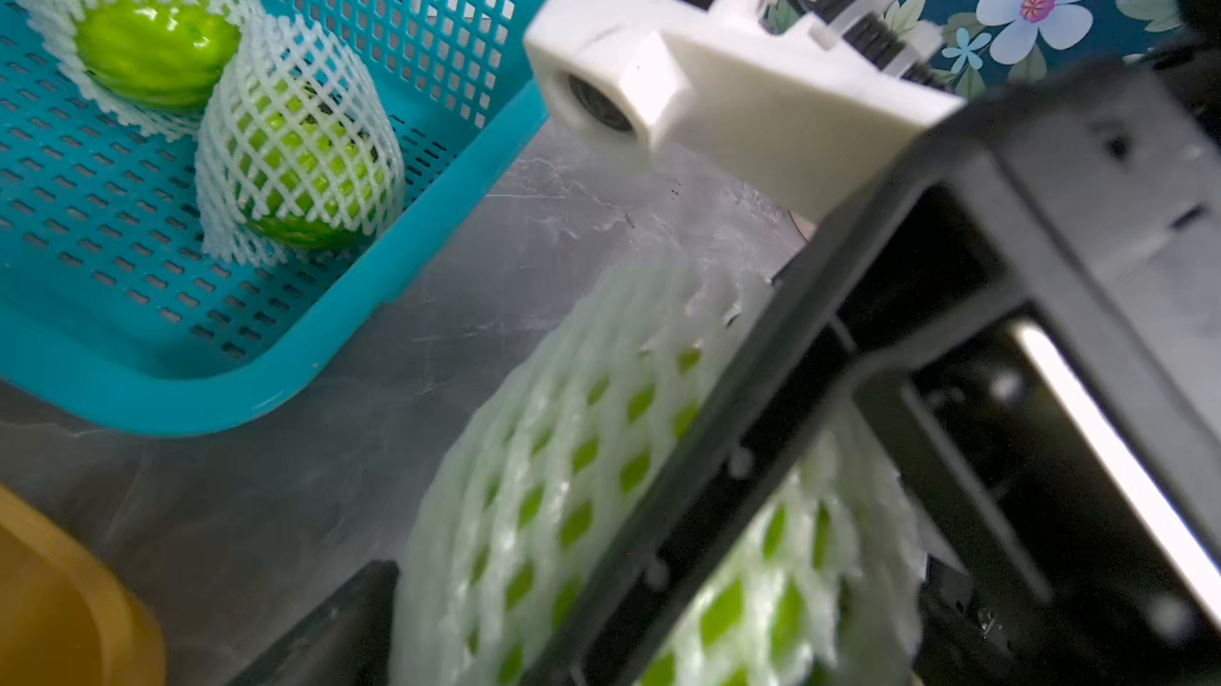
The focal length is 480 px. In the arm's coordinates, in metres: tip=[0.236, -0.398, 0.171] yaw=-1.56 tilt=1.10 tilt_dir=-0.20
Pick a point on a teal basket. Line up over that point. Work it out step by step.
Teal basket: at (164, 340)
Going straight down, the gripper lands at: (510, 628)
Gap right in the image ≈ -0.167 m
Gap up in the image ≈ 0.099 m
Image right, in the arm's axes = (cos(yaw), sin(yaw)) = (cos(-1.56), sin(-1.56)) = (0.011, -1.000)
Image up, in the arm's axes = (-sin(yaw), cos(yaw)) = (1.000, 0.011)
Move = gap right · image right + gap up · image up = -0.167 · (0.011, -1.000) + 0.099 · (1.000, 0.011) = (0.097, 0.168) m
Goal = tip + move = (0.236, -0.398) + (0.097, 0.168) = (0.333, -0.230) m
Length of the move = √(0.097² + 0.168²) = 0.194 m
Lined up already (within 0.02 m)? 0.194 ≥ 0.02, so no
